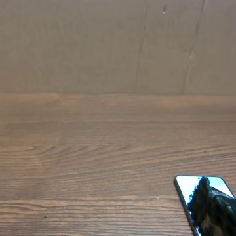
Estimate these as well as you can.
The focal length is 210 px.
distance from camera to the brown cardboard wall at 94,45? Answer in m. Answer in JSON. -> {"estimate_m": 0.566}
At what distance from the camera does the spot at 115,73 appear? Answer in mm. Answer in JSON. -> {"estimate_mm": 610}
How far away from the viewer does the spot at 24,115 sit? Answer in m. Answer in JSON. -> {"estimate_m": 0.476}
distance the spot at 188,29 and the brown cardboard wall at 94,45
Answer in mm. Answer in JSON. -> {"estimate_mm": 252}
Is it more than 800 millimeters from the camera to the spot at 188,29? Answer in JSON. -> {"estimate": false}
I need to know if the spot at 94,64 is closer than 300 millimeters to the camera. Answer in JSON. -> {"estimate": false}
